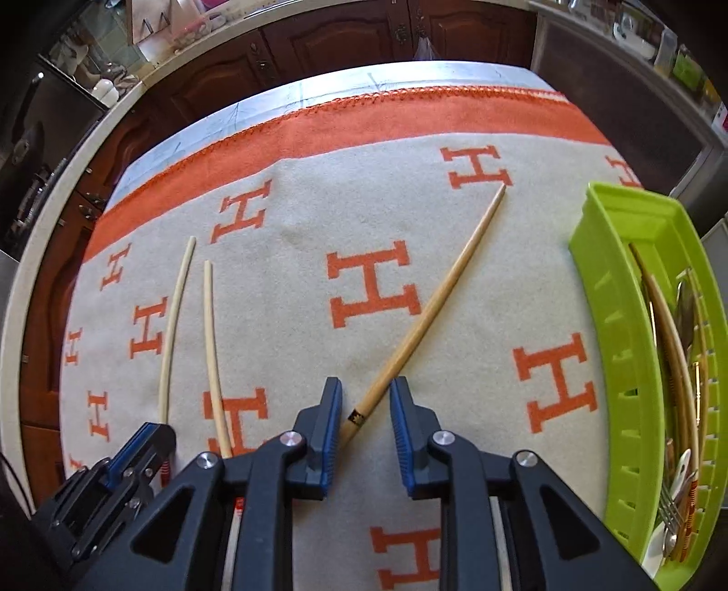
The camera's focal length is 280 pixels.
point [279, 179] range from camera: 18.6 cm
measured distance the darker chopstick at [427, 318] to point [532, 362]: 6.0 cm
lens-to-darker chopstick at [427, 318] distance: 13.5 cm
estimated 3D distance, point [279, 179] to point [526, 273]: 18.1 cm
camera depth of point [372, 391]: 12.7 cm
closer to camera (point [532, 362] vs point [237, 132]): Point [532, 362]
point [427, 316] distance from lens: 13.5 cm
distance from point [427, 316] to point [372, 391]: 4.5 cm
